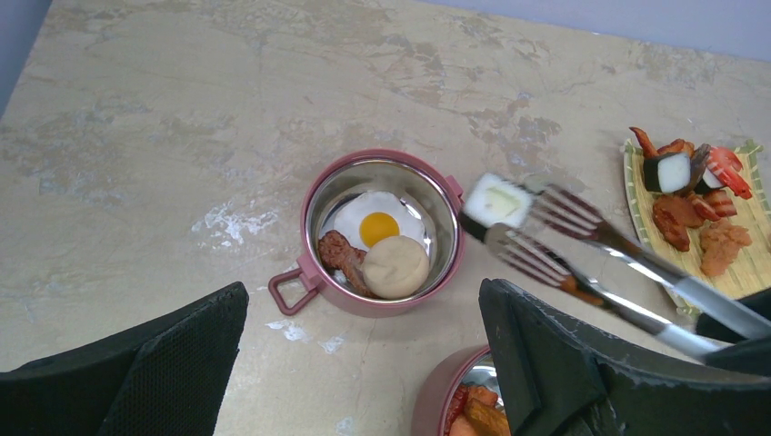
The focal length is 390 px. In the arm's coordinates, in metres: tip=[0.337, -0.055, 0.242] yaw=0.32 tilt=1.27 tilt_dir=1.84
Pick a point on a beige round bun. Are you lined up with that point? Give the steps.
Beige round bun: at (395, 265)
Spot straight below the gripper: (337, 350)
Offset right in the picture ≈ 0.042 m
Offset up in the picture ≈ 0.062 m
Picture right, in the arm's axes = (cos(yaw), sin(yaw)) = (cos(0.32), sin(0.32)) = (0.949, 0.315)
Picture up, in the arm's axes = (-sin(yaw), cos(yaw)) = (-0.315, 0.949)
Move = offset right * picture right + offset up * picture up = 0.042 * (0.949, 0.315) + 0.062 * (-0.315, 0.949) = (0.020, 0.072) m
New position = tip + move = (0.337, -0.055) + (0.020, 0.072) = (0.357, 0.017) m
Length of the move = sqrt(0.020^2 + 0.072^2) = 0.075 m
Lined up (within 0.02 m)? 0.075 >= 0.02, so no
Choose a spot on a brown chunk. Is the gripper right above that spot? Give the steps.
Brown chunk: at (339, 253)
Spot straight below the gripper: (337, 350)
Offset right in the picture ≈ -0.004 m
Offset up in the picture ≈ 0.083 m
Picture right, in the arm's axes = (cos(yaw), sin(yaw)) = (cos(0.32), sin(0.32)) = (0.949, 0.315)
Picture up, in the arm's axes = (-sin(yaw), cos(yaw)) = (-0.315, 0.949)
Move = offset right * picture right + offset up * picture up = -0.004 * (0.949, 0.315) + 0.083 * (-0.315, 0.949) = (-0.030, 0.078) m
New position = tip + move = (0.337, -0.055) + (-0.030, 0.078) = (0.307, 0.023) m
Length of the move = sqrt((-0.030)^2 + 0.078^2) = 0.084 m
Lined up (within 0.02 m)? 0.084 >= 0.02, so no
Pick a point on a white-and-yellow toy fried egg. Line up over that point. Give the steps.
White-and-yellow toy fried egg: at (377, 228)
Spot straight below the gripper: (337, 350)
Offset right in the picture ≈ 0.031 m
Offset up in the picture ≈ 0.113 m
Picture right, in the arm's axes = (cos(yaw), sin(yaw)) = (cos(0.32), sin(0.32)) = (0.949, 0.315)
Picture up, in the arm's axes = (-sin(yaw), cos(yaw)) = (-0.315, 0.949)
Move = offset right * picture right + offset up * picture up = 0.031 * (0.949, 0.315) + 0.113 * (-0.315, 0.949) = (-0.006, 0.117) m
New position = tip + move = (0.337, -0.055) + (-0.006, 0.117) = (0.331, 0.062) m
Length of the move = sqrt((-0.006)^2 + 0.117^2) = 0.117 m
Lined up before moving (within 0.02 m)? 0.117 >= 0.02, so no
